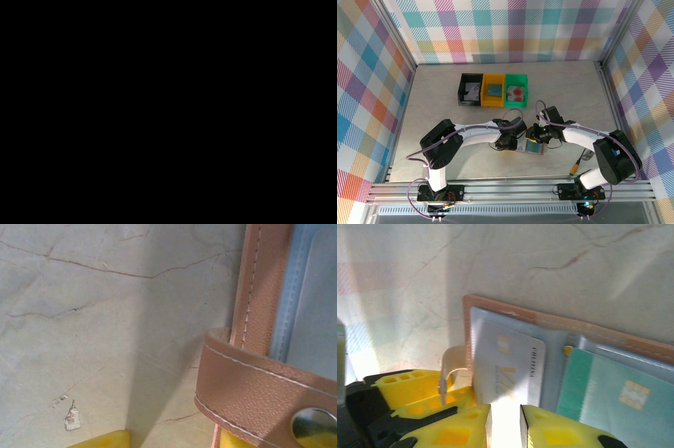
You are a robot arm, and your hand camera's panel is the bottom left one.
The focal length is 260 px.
does the metal snap @ column 316, row 430 fall within 0.1 m of gripper tips
=> Yes.
